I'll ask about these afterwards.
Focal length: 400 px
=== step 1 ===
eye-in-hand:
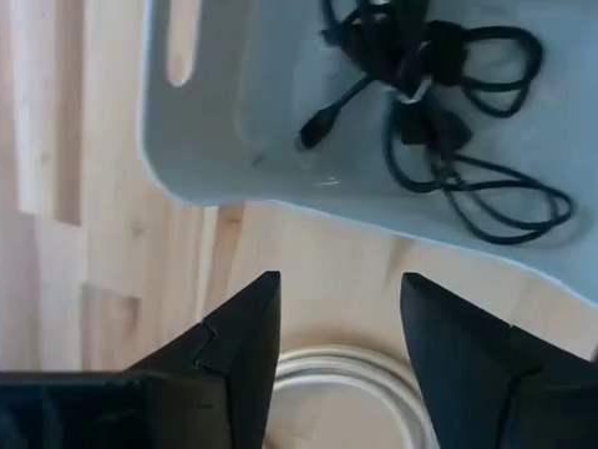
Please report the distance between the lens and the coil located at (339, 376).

9.5 in

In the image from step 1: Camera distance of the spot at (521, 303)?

8.7 in

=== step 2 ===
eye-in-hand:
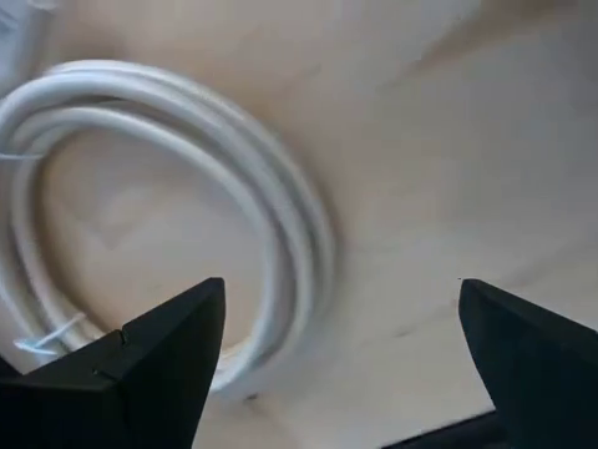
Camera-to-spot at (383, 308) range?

5.9 in

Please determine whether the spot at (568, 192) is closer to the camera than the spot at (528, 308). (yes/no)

No

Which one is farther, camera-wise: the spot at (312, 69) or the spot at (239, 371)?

The spot at (239, 371)

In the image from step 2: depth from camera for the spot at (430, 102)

4.6 in

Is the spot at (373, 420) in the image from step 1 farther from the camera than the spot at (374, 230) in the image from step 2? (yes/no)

Yes

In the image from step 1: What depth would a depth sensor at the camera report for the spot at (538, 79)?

7.3 in

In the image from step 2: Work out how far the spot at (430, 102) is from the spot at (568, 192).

2.0 in

